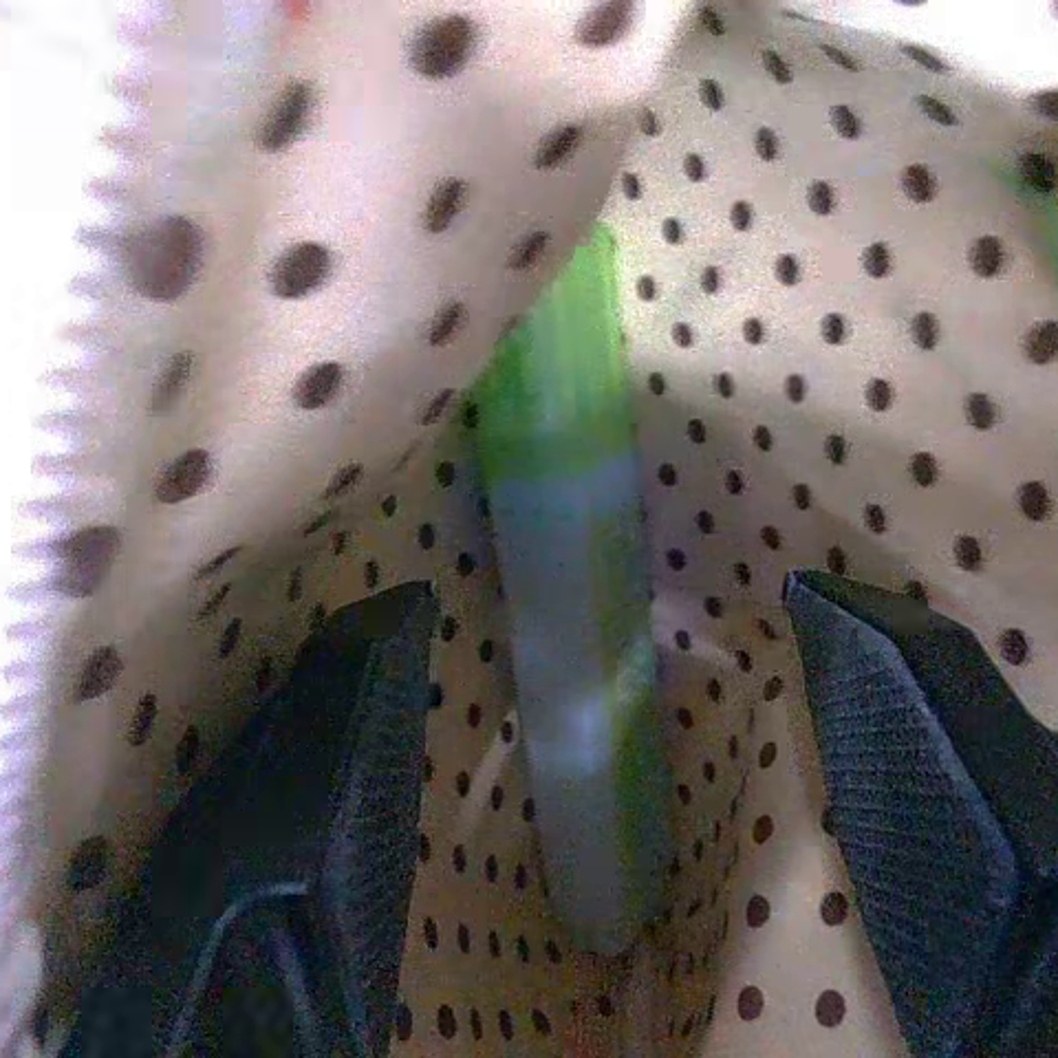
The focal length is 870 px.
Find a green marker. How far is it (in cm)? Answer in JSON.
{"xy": [569, 664], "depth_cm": 13.4}
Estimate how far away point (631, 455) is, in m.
0.132
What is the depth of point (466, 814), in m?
0.137
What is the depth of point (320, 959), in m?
0.061
